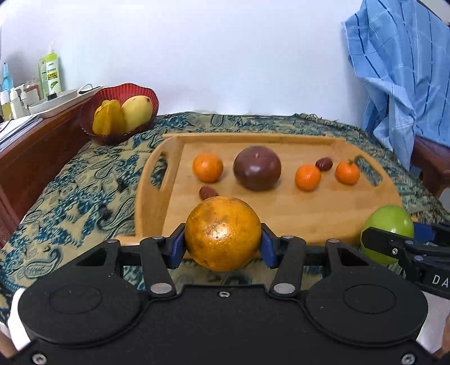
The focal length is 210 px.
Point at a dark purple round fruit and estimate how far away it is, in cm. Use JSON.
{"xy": [256, 168], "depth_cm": 25.7}
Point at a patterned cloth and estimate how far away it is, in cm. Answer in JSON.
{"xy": [70, 196], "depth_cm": 27.5}
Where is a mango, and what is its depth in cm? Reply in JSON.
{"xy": [137, 112], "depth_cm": 43.4}
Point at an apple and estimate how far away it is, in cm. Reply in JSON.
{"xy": [389, 225], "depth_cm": 13.6}
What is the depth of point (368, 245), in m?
0.141
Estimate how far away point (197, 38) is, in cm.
56.1
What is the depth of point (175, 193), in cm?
27.3
